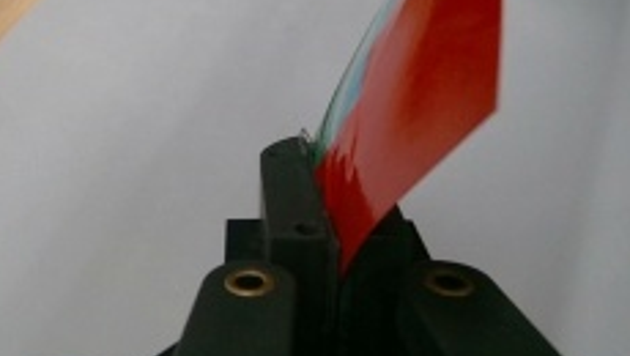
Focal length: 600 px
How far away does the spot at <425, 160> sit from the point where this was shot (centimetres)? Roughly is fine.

The spot at <425, 160> sits 7 centimetres from the camera.

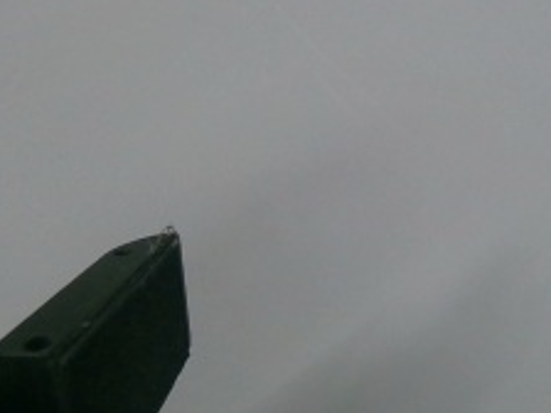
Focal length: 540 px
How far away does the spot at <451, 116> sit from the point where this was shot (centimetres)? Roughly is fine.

The spot at <451, 116> sits 18 centimetres from the camera.

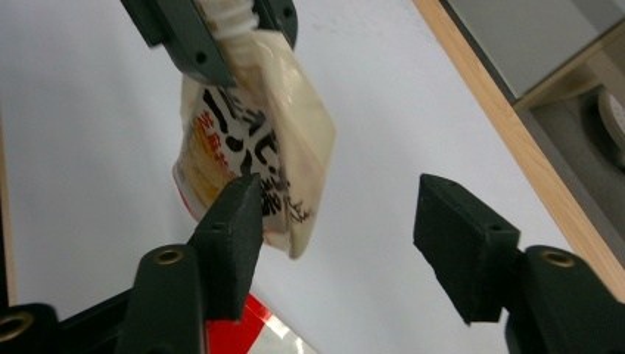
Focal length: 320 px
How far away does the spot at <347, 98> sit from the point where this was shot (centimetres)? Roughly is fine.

The spot at <347, 98> sits 36 centimetres from the camera.

